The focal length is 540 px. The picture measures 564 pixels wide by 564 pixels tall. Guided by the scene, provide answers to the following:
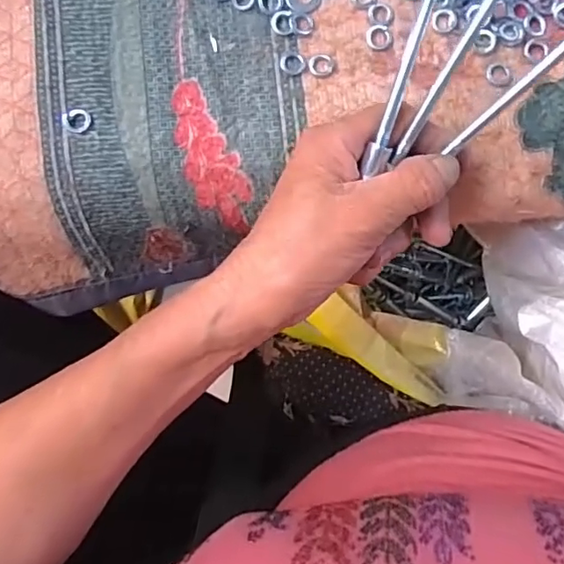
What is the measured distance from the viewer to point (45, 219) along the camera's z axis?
11.18 inches

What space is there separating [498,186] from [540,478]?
16.0cm

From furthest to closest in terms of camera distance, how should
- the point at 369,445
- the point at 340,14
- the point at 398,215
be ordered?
the point at 369,445
the point at 340,14
the point at 398,215

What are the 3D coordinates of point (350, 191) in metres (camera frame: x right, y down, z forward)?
(0.030, -0.041, 0.233)

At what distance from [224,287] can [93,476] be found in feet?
0.353

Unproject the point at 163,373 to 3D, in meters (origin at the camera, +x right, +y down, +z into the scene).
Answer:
(-0.052, 0.037, 0.248)

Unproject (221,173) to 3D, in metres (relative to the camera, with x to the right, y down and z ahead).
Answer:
(-0.032, -0.059, 0.279)

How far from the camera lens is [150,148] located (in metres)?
0.272

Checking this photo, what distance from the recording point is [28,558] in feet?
0.882

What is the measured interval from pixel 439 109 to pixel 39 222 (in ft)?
0.739

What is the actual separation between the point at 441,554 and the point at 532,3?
0.274 meters

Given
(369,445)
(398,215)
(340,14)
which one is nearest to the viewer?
(398,215)

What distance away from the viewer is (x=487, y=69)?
0.908 feet

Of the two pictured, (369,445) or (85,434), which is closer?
(85,434)

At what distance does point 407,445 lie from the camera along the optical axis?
0.348 metres

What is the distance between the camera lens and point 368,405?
1.502 ft

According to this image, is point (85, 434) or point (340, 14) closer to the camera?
point (85, 434)

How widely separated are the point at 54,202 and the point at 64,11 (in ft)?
0.336

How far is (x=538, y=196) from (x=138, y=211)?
0.717ft

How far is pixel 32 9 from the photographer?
0.262 meters

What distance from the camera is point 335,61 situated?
27.5cm

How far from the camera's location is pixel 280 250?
9.19 inches
